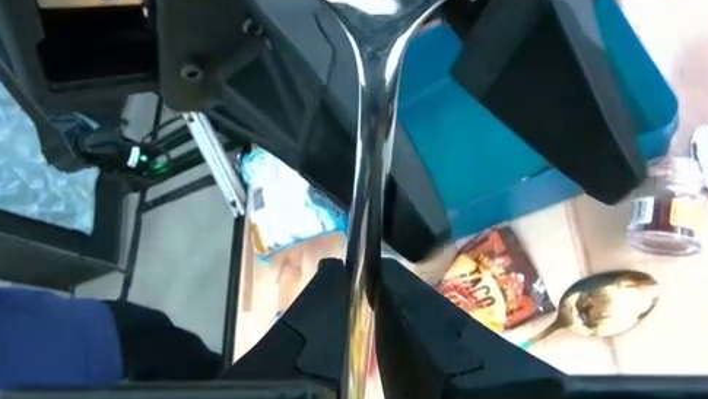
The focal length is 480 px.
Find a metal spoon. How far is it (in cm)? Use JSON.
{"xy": [610, 300], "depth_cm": 33.1}
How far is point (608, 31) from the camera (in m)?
0.354
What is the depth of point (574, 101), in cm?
11.9
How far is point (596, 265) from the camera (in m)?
0.346
